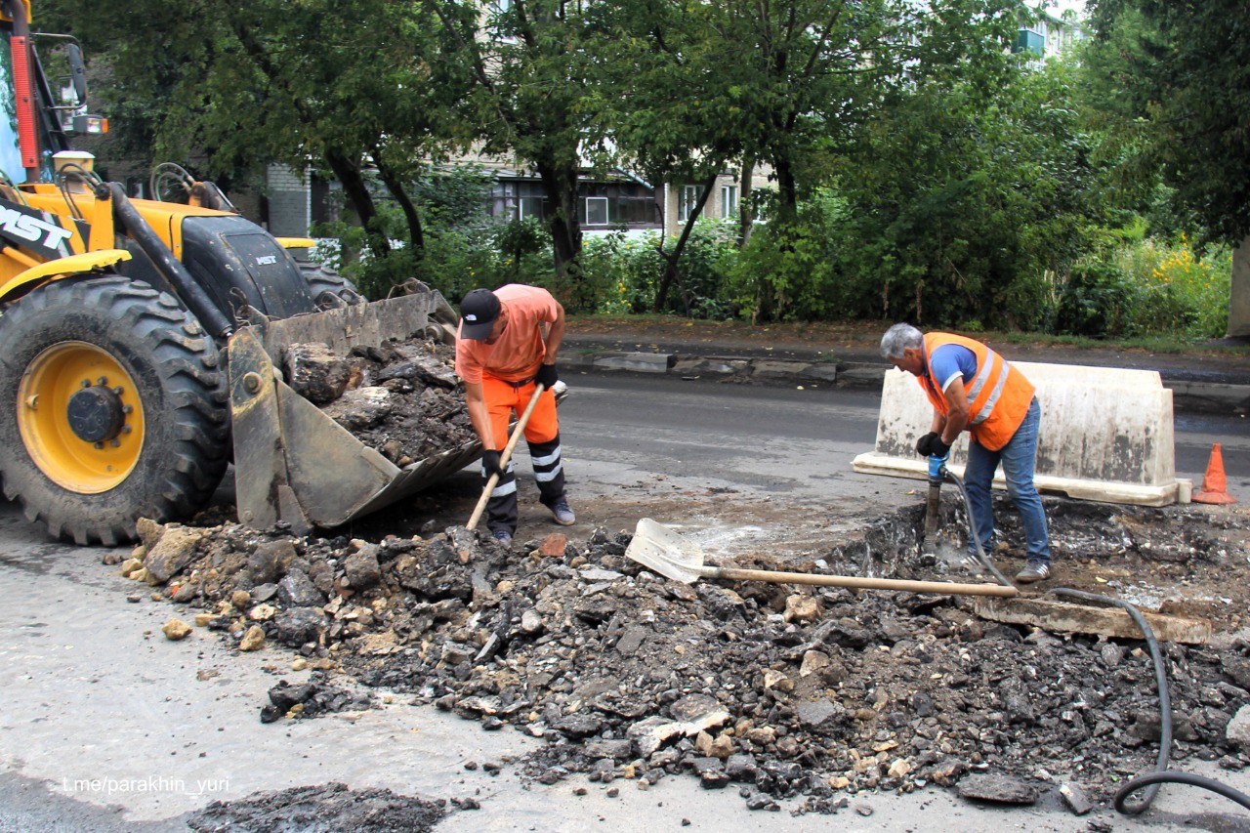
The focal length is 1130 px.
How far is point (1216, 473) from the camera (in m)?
7.08
